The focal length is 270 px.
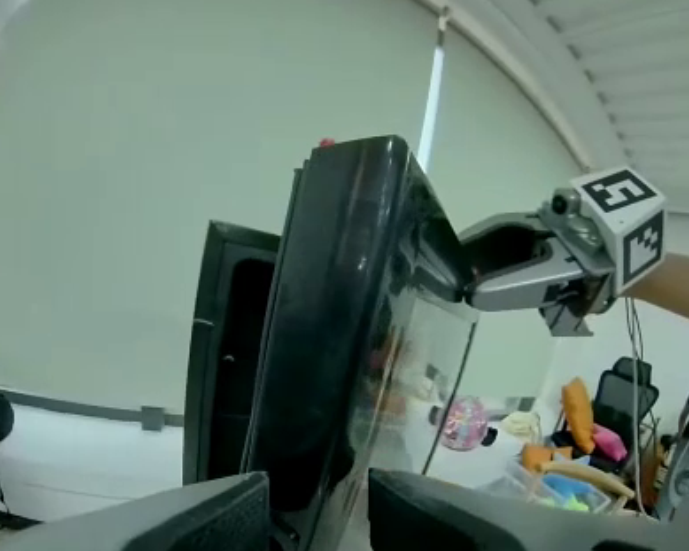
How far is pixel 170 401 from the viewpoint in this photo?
74.6 centimetres

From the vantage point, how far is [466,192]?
1.25m

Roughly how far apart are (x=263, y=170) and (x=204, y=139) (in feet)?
0.69

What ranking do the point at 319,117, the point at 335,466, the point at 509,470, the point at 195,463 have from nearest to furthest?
the point at 335,466 < the point at 195,463 < the point at 319,117 < the point at 509,470

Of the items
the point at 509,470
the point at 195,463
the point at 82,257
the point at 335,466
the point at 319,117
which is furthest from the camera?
the point at 509,470

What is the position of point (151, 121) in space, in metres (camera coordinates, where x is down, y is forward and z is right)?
(-0.511, 0.689, -0.568)

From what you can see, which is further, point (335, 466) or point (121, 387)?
point (121, 387)

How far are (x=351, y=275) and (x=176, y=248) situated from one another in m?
0.84

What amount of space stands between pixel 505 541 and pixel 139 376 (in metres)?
1.02

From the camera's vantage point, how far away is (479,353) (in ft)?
4.55

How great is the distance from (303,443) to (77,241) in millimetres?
960

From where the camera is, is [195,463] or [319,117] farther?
[319,117]

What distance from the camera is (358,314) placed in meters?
0.09

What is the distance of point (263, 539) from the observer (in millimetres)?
61

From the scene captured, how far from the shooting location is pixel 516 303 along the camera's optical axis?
0.669ft

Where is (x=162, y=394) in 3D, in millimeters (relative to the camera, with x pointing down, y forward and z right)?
(385, 733, -630)

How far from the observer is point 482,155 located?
1.30 m

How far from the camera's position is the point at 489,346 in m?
1.42

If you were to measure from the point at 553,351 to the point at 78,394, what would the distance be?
112.72 inches

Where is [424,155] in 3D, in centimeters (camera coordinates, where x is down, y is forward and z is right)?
(-51.9, 113.6, 33.8)

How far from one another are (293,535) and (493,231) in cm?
28.8

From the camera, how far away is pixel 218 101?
0.78 meters

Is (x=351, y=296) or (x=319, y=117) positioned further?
(x=319, y=117)
